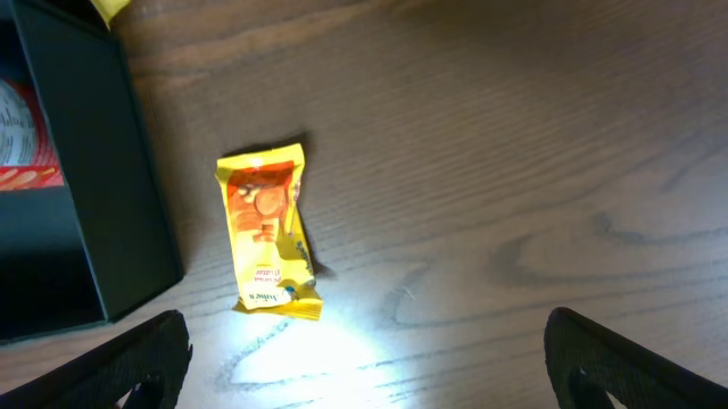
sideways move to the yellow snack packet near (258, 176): 3 inches left
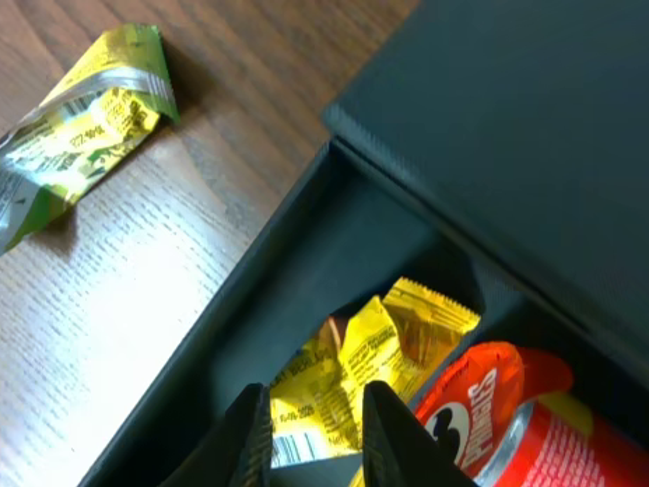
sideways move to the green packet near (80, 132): 3 inches left
